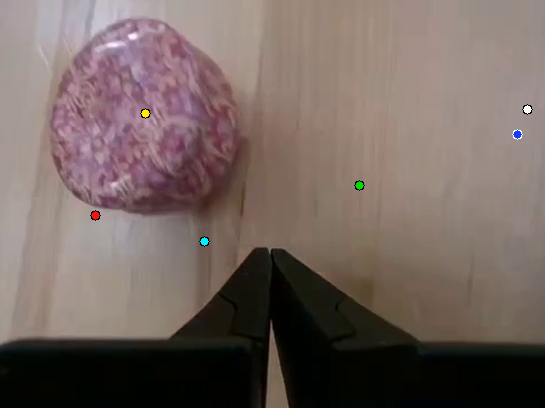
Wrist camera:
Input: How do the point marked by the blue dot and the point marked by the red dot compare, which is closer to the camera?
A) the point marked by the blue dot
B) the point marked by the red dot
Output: A) the point marked by the blue dot
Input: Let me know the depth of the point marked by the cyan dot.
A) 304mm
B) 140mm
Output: B) 140mm
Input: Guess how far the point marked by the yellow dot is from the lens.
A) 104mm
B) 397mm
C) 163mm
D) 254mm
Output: A) 104mm
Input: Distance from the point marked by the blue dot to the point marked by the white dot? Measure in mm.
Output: 8mm
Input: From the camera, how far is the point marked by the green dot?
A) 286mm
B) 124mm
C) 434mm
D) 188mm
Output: B) 124mm
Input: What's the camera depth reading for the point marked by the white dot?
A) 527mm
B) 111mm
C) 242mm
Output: B) 111mm
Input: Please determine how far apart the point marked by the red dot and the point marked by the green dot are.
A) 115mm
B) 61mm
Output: A) 115mm
